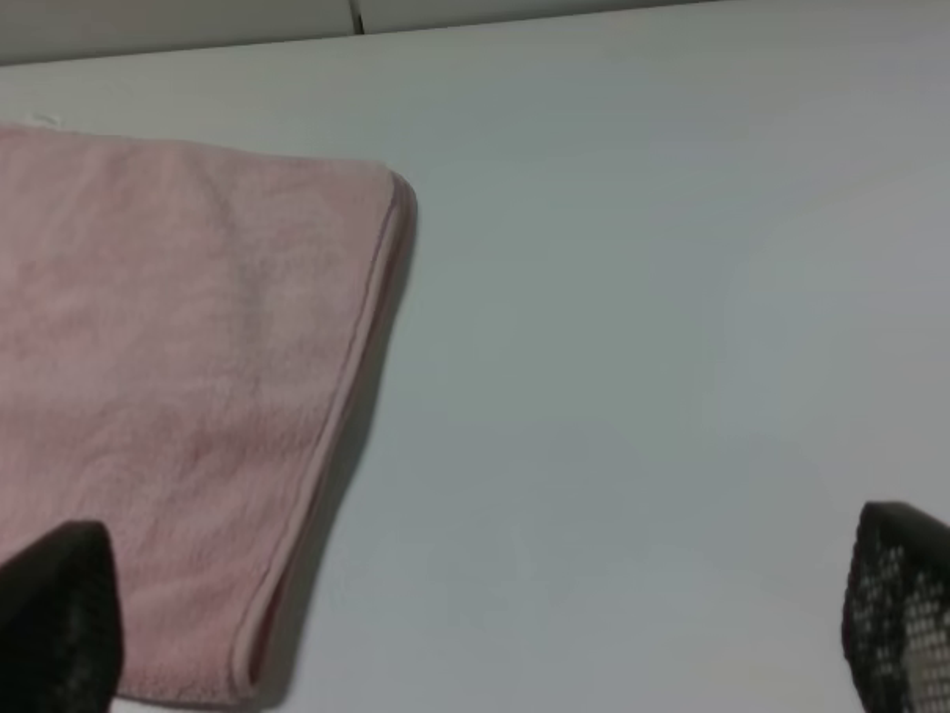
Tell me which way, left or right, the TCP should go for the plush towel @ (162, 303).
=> The plush towel @ (162, 303)? left.
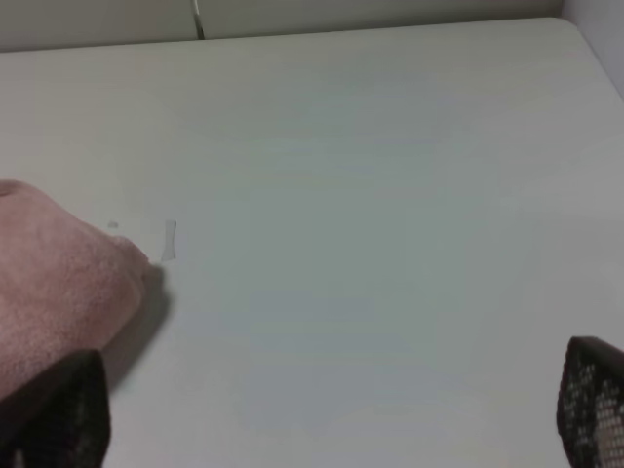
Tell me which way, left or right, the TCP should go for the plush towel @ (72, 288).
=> The plush towel @ (72, 288)? left.
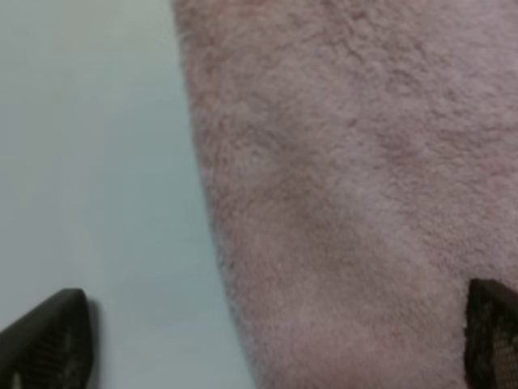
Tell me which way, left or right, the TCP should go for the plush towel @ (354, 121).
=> The plush towel @ (354, 121)? right.
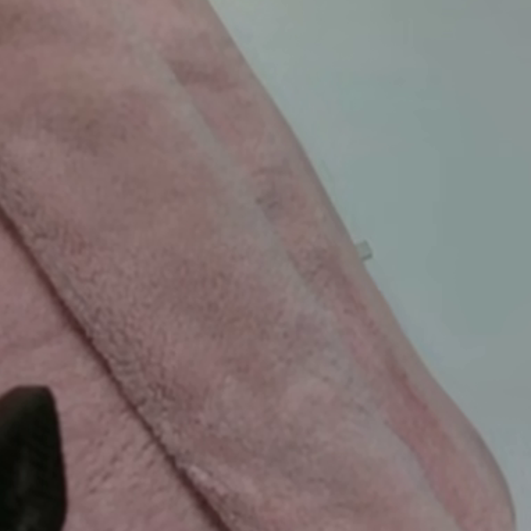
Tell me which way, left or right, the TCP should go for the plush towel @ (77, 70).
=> The plush towel @ (77, 70)? left.
